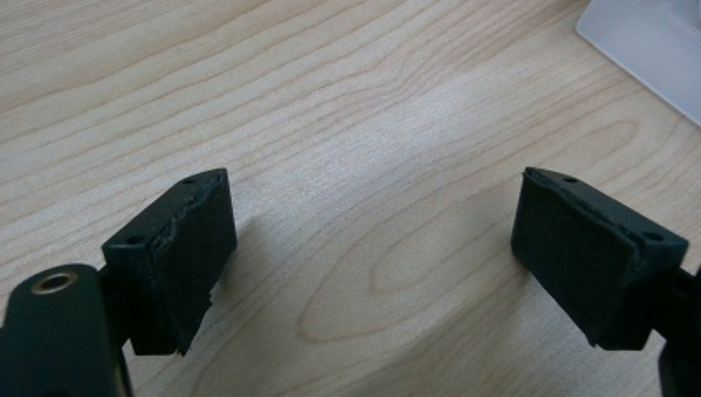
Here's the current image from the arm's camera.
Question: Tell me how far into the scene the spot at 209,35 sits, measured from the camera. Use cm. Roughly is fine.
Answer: Approximately 13 cm.

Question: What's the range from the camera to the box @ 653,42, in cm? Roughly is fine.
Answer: Approximately 12 cm.

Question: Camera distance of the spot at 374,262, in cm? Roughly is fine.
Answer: Approximately 10 cm.

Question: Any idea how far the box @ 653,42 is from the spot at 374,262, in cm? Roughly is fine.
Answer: Approximately 12 cm.

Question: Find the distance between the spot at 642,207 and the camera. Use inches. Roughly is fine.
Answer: Approximately 4 in.

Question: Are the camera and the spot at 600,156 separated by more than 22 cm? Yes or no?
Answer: No.

